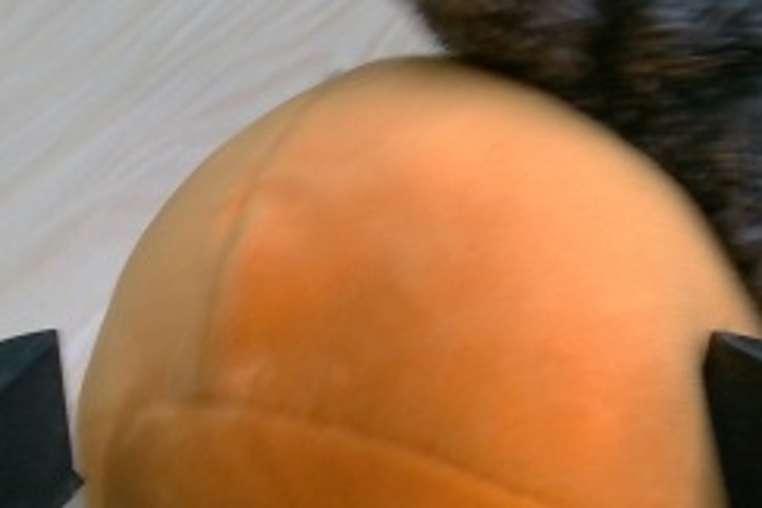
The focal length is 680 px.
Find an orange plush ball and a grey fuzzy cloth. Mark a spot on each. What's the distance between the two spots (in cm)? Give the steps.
Orange plush ball: pixel (406, 493), depth ≈ 7.4 cm
Grey fuzzy cloth: pixel (669, 29), depth ≈ 10.1 cm
Gap across the image ≈ 7.5 cm
Depth gap = 10.1 − 7.4 = 2.7 cm
Distance = √(gap across the image² + depth gap²) = √(7.5² + 2.7²) = 8.0 cm
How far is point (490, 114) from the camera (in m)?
0.088
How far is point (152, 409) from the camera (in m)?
0.084
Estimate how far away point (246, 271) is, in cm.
8.2
